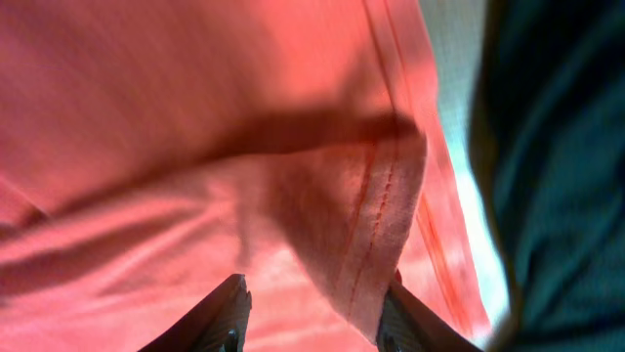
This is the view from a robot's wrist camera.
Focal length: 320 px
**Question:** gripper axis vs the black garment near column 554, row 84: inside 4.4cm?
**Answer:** No

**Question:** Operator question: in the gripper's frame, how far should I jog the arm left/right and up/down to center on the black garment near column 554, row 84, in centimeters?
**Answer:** 7cm to the right, 6cm up

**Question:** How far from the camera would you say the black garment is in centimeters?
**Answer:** 9cm

